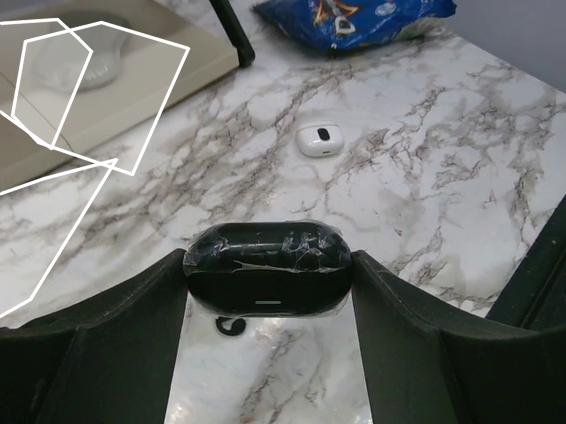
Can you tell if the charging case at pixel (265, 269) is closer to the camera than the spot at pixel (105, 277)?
yes

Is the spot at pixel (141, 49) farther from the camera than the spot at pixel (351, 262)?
yes

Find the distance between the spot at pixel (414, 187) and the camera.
39 cm

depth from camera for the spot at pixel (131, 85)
39 cm

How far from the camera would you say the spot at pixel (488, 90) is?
51 cm

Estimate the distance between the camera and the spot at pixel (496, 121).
48 cm

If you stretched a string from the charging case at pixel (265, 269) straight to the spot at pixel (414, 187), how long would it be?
31 cm

